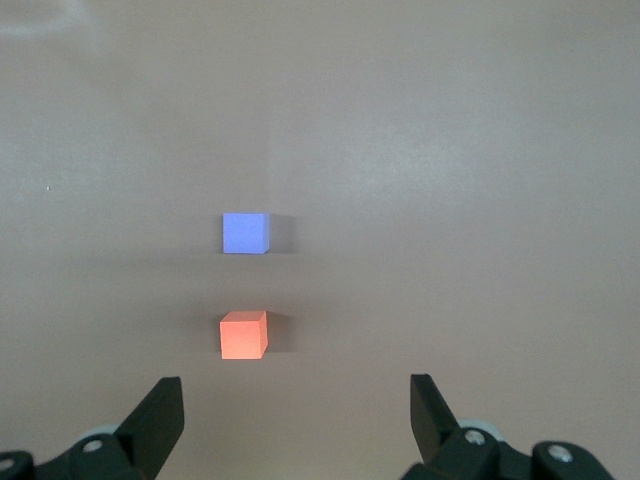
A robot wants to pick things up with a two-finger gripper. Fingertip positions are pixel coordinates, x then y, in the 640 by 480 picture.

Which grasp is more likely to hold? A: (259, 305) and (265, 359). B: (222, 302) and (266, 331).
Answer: A

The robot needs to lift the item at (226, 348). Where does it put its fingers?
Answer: [[223, 308], [272, 329]]

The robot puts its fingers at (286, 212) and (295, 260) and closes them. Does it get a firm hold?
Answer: No

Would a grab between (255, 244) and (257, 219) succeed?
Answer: No

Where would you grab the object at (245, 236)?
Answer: [[244, 257], [253, 206]]

